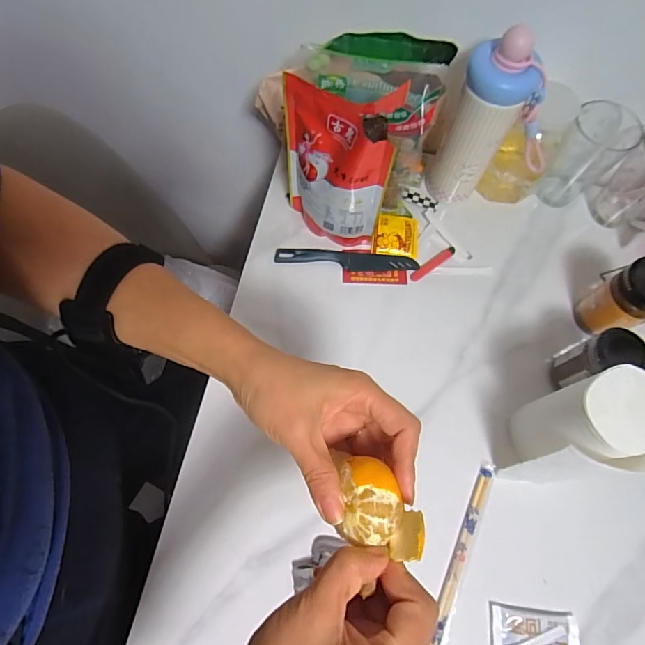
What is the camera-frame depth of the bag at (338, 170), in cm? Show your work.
Edge pixels: (285, 73), (368, 244)
Physical span parallel to the image plane: about 23.1 cm
Span in pixels = sqrt((368 - 285)^2 + (244 - 73)^2) = 190 px
Focal length: about 430 px
Distance from the camera = focal length * physical span / span in pixels = 430 * 23.1 / 190 = 52.3 cm
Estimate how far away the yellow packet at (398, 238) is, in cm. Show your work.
Edge pixels: (373, 232), (418, 238)
Physical span parallel to the image plane: about 6.4 cm
Span in pixels = sqrt((418 - 373)^2 + (238 - 232)^2) = 45 px
Distance from the camera = focal length * physical span / span in pixels = 430 * 6.4 / 45 = 61.2 cm
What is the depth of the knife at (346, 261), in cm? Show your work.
Edge pixels: (274, 255), (419, 266)
Physical span parallel to the image plane: about 20.0 cm
Span in pixels = sqrt((419 - 274)^2 + (266 - 255)^2) = 145 px
Distance from the camera = focal length * physical span / span in pixels = 430 * 20.0 / 145 = 59.3 cm
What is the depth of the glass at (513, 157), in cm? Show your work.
Edge pixels: (564, 85), (494, 202)
Physical span parallel to the image plane: about 18.7 cm
Span in pixels = sqrt((564 - 494)^2 + (202 - 85)^2) = 136 px
Distance from the camera = focal length * physical span / span in pixels = 430 * 18.7 / 136 = 59.1 cm
